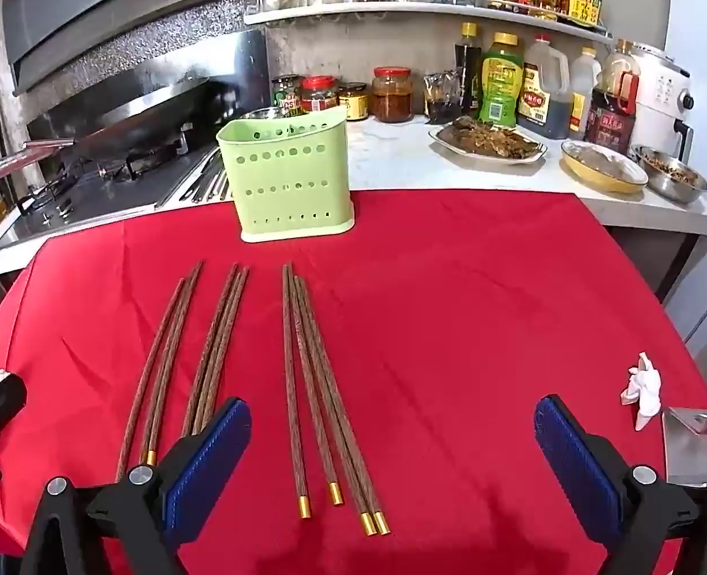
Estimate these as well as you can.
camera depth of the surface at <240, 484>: 21 cm
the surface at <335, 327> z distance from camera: 33 cm
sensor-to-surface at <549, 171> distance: 57 cm
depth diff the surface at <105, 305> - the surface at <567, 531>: 20 cm
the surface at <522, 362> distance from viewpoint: 28 cm
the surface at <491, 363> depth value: 29 cm
